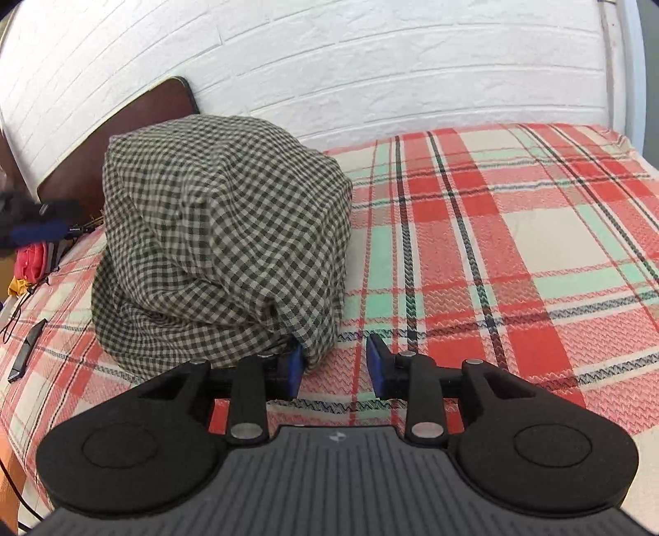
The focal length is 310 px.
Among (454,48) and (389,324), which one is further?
(454,48)

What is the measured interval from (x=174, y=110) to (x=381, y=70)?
402 millimetres

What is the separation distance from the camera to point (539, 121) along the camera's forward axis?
412mm

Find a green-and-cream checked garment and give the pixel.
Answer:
(223, 231)

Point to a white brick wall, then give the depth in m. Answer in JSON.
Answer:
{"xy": [371, 62], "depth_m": 0.415}

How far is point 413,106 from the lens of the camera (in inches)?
17.83

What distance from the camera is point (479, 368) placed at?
8.3 centimetres

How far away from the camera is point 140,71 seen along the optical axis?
44.3 centimetres

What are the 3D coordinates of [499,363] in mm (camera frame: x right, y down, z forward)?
(88, 51, 146)

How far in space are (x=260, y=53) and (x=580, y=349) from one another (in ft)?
1.891

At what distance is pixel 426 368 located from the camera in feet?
0.295

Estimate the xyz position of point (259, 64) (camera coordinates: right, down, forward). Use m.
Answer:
(-0.138, -0.355, 0.436)

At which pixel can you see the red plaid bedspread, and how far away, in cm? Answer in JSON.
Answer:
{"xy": [515, 231], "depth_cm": 22.2}

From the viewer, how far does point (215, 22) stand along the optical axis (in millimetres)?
380

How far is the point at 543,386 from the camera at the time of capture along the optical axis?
0.125m

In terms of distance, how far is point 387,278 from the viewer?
228mm

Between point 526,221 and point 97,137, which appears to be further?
point 97,137

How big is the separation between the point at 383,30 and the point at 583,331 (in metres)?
0.482

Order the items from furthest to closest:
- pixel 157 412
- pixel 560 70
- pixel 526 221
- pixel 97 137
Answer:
1. pixel 97 137
2. pixel 560 70
3. pixel 526 221
4. pixel 157 412

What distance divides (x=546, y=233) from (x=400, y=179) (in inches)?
6.78
